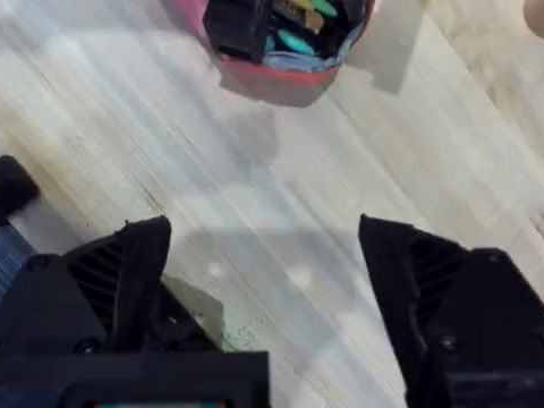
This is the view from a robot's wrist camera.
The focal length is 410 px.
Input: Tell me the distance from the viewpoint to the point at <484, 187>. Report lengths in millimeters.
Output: 443 millimeters
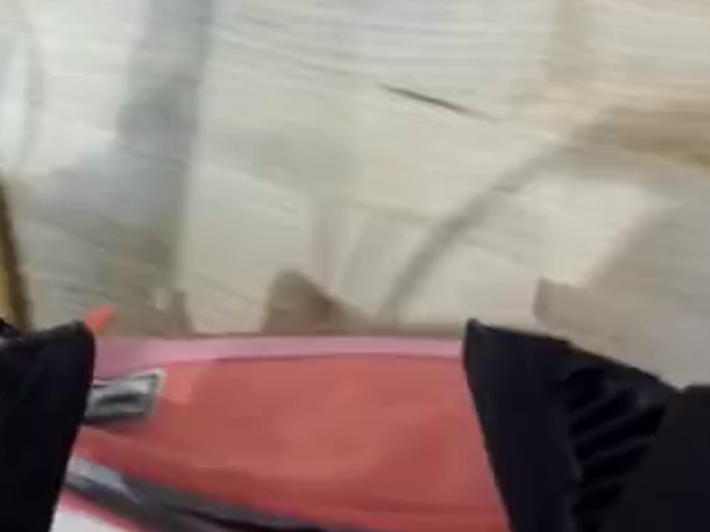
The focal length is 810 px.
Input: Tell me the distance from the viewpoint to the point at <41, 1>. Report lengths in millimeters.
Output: 335 millimeters
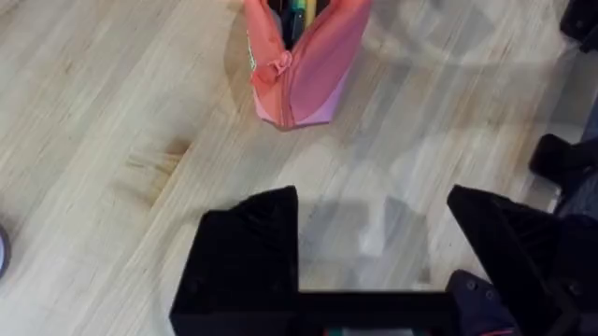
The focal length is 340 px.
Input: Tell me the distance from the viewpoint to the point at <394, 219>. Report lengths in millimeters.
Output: 338 millimeters
